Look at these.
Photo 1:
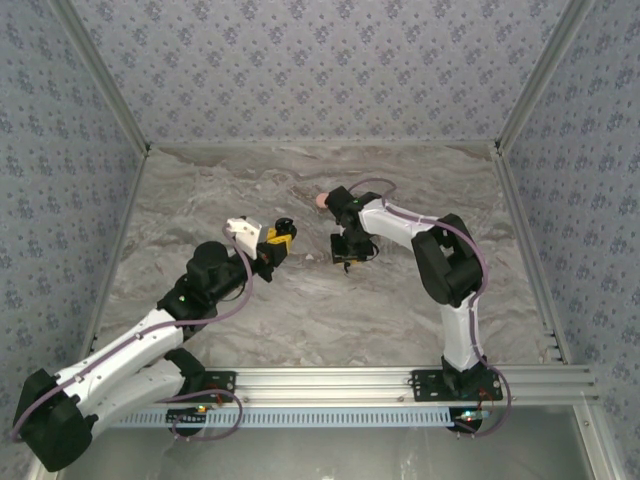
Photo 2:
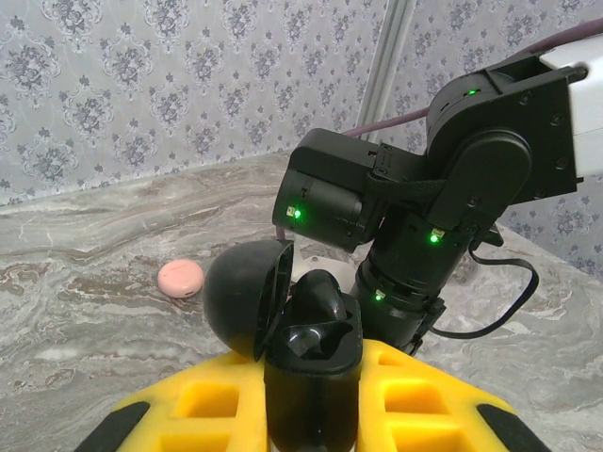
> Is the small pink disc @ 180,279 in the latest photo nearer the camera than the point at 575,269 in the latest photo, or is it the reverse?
the small pink disc @ 180,279 in the latest photo
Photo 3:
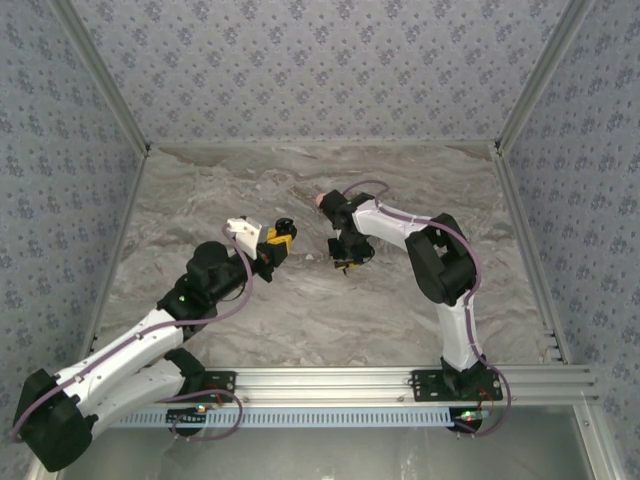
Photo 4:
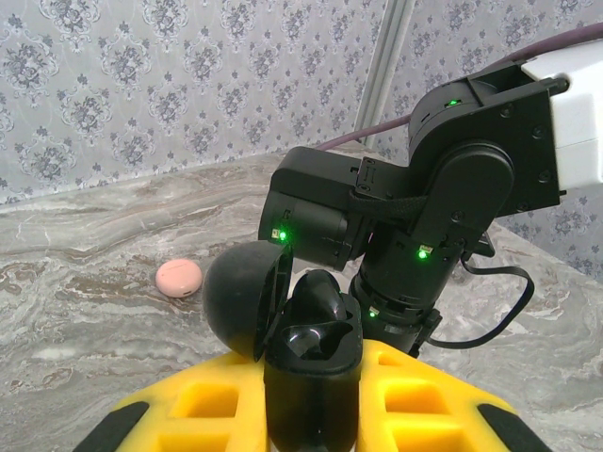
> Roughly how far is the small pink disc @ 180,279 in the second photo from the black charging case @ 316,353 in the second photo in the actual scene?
14 inches
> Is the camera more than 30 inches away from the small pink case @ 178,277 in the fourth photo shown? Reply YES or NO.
NO
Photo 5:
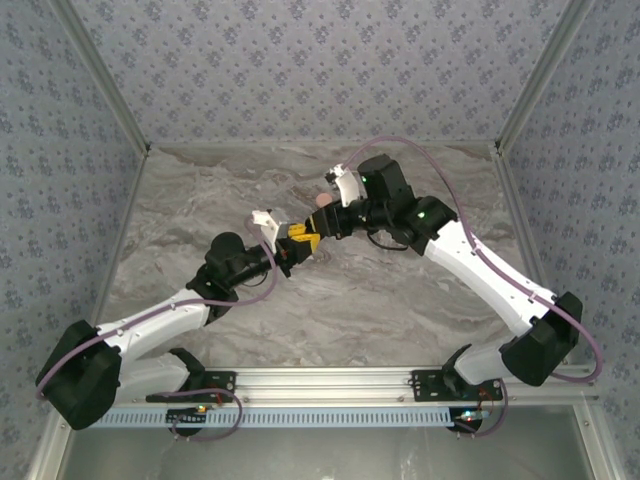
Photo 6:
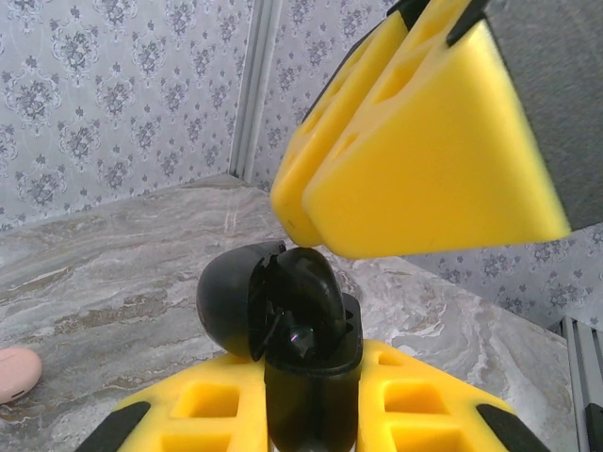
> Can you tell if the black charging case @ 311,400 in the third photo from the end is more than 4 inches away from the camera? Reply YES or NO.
NO
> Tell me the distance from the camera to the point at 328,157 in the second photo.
8 inches
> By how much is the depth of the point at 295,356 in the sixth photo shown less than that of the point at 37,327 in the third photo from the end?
11 inches
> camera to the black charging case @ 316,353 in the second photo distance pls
3 inches
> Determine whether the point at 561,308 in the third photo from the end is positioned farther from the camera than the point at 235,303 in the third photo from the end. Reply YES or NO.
YES
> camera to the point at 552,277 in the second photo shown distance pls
22 inches
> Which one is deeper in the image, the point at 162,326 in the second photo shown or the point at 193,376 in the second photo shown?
the point at 162,326 in the second photo shown
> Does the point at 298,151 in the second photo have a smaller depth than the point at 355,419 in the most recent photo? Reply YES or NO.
NO
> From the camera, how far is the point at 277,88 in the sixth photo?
31 inches
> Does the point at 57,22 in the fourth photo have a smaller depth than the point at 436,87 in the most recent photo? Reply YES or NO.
NO
